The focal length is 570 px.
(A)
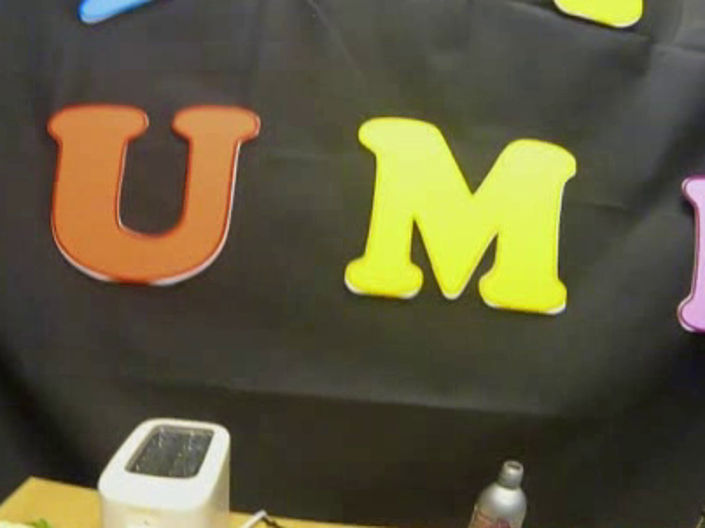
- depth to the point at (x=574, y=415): 81.6 centimetres
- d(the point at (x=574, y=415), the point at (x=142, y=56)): 89.1 centimetres
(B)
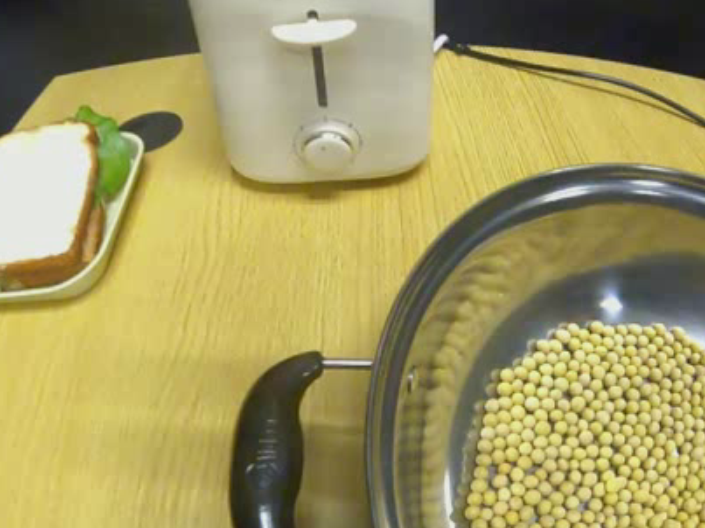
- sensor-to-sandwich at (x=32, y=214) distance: 26.8 centimetres
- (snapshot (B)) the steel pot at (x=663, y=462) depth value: 20.0 centimetres
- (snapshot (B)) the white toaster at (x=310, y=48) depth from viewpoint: 24.7 centimetres
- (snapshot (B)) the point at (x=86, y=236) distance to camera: 27.3 centimetres
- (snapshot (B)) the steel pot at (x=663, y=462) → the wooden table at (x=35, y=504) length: 27.4 centimetres
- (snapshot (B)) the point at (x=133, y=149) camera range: 33.9 centimetres
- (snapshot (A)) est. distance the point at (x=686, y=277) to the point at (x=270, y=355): 67.8 centimetres
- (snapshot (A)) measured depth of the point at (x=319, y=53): 73.7 centimetres
